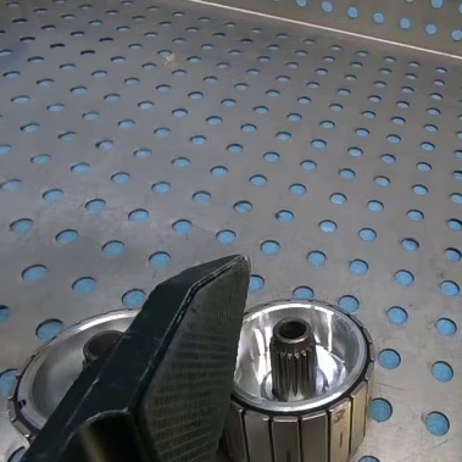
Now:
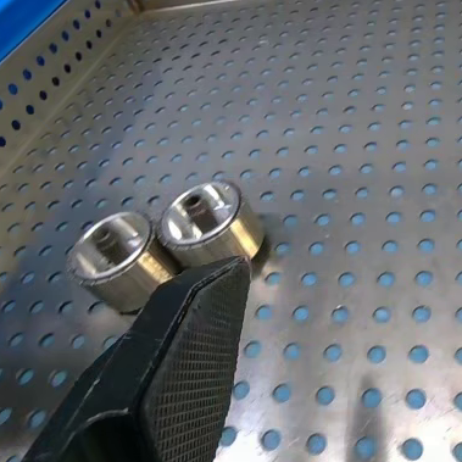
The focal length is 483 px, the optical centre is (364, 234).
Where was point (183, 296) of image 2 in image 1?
on the gripper
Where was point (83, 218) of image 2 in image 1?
out of view
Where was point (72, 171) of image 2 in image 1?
out of view
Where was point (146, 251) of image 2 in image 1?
out of view
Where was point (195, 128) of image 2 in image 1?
[1, 157]
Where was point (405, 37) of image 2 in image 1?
[353, 118]
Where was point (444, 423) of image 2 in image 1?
out of view
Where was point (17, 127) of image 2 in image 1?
out of view
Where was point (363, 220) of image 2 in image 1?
hidden
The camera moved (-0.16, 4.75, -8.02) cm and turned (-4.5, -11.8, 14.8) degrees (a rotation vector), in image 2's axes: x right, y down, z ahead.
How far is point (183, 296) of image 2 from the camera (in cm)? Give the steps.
Match in image 1: it moves with the camera, so can't triangulate
Depth ~ 7.5 cm
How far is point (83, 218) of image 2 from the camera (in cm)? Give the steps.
Match in image 1: out of view, so can't triangulate
Depth ~ 24.1 cm
